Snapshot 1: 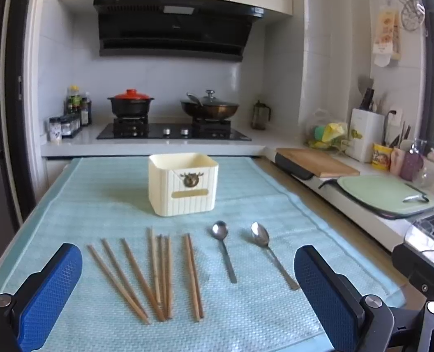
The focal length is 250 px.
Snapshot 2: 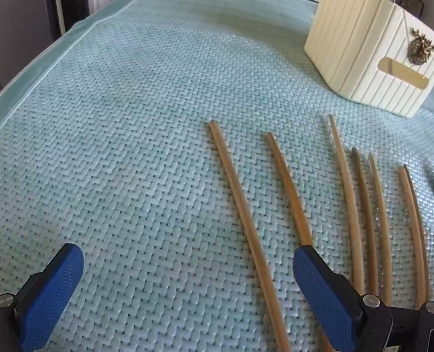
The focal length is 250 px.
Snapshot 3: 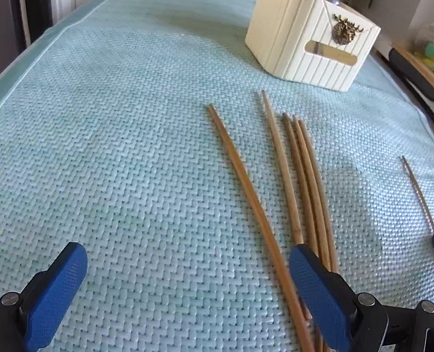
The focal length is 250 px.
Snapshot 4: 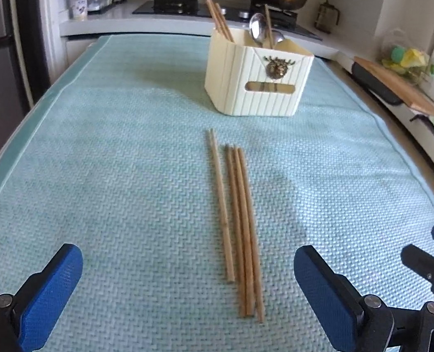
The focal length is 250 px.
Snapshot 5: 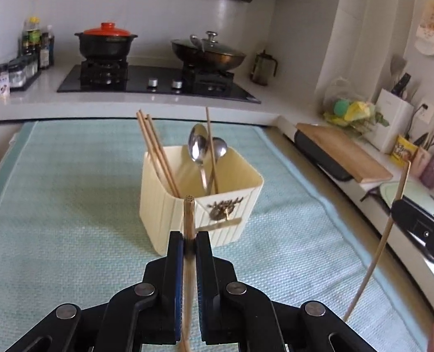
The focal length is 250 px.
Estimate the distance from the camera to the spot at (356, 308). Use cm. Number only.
35.9
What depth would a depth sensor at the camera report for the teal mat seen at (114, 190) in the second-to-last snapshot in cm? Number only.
27.0
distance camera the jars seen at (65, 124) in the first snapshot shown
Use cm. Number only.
101.0
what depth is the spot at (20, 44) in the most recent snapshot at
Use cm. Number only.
72.1
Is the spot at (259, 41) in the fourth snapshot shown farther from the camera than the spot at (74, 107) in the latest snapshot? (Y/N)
N
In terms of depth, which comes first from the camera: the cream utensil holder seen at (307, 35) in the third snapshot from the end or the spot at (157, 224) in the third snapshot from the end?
spot at (157, 224) in the third snapshot from the end
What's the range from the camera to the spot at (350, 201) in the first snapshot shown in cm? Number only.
64.8
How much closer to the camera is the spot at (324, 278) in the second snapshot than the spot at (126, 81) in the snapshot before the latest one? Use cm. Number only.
37.6
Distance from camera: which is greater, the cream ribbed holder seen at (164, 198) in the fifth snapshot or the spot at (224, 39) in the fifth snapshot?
spot at (224, 39) in the fifth snapshot
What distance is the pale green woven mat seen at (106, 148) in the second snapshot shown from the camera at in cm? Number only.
15.7
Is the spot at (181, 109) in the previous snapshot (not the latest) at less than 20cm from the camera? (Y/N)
N
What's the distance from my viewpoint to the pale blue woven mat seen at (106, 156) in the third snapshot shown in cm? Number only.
17.5
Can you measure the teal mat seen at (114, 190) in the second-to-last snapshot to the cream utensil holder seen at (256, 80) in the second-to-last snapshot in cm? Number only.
26.8
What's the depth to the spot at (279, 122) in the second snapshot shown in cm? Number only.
20.0
